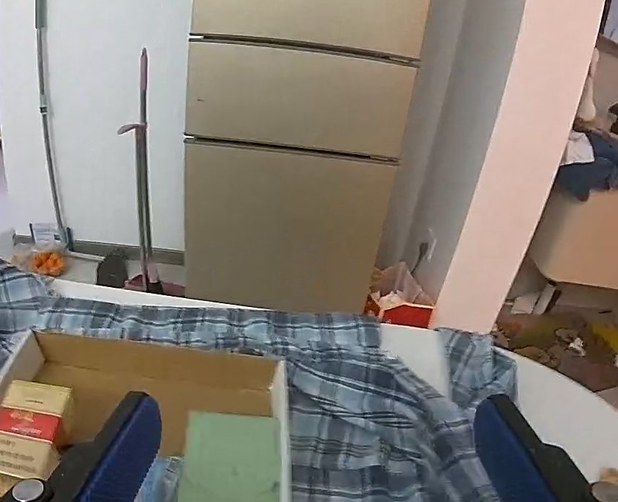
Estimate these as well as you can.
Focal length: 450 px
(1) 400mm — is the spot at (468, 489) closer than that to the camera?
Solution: Yes.
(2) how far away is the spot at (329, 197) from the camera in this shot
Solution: 43.9in.
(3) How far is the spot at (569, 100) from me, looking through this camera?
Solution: 41.0in.
